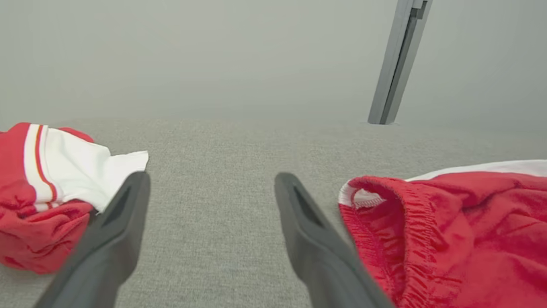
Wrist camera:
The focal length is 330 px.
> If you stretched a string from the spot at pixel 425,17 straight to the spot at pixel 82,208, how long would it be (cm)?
71.7 centimeters
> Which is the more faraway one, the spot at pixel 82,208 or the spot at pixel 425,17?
the spot at pixel 425,17
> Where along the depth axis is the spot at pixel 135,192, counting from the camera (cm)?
8.7 centimeters
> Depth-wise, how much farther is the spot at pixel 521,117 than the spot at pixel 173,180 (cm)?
50.4 centimeters
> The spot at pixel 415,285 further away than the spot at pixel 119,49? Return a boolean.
false
